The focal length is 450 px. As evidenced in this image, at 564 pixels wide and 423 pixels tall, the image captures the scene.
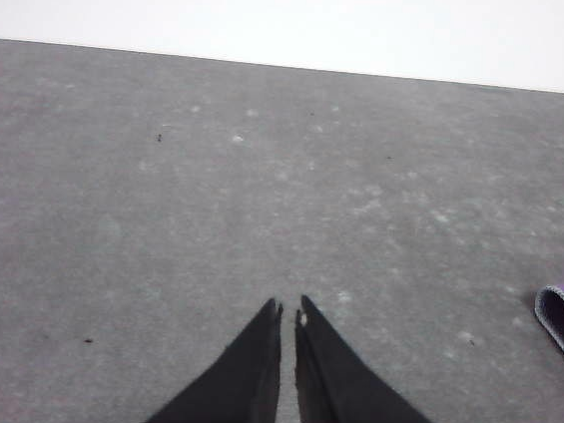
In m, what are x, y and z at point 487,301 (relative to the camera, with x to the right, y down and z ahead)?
(0.141, 0.062, 0.311)

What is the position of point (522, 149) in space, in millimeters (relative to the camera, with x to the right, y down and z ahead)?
(292, -76, 549)

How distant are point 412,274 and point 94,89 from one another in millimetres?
425

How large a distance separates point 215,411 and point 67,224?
288 millimetres

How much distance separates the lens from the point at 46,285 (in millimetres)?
275

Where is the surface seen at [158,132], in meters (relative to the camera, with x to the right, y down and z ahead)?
(-0.127, -0.081, 0.465)

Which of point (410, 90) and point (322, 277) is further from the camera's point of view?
point (410, 90)

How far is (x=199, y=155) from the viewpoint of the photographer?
0.436 m

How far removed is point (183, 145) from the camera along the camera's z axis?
1.470 feet

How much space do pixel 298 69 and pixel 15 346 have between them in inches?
22.89

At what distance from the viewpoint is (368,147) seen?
501 mm

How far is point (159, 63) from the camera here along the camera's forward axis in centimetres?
65.0

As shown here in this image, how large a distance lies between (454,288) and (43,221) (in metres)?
0.293

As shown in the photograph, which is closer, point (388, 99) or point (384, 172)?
point (384, 172)

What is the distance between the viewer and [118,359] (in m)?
0.239

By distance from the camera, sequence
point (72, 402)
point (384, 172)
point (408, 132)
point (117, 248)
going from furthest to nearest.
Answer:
point (408, 132)
point (384, 172)
point (117, 248)
point (72, 402)

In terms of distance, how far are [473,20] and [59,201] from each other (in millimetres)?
648

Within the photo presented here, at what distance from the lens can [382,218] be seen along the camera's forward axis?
38.3 cm

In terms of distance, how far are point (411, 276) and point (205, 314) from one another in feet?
0.489

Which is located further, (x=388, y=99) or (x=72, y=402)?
(x=388, y=99)

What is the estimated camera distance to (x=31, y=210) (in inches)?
13.14

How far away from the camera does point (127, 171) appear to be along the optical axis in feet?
1.294

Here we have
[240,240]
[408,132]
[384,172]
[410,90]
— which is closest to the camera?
[240,240]
